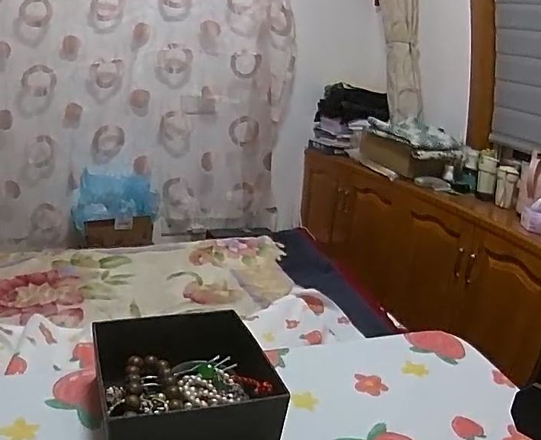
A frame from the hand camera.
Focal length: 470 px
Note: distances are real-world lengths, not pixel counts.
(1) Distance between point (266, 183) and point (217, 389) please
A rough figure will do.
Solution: 2.0 meters.
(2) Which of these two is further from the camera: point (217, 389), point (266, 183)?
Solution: Point (266, 183).
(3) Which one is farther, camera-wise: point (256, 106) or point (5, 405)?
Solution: Point (256, 106).
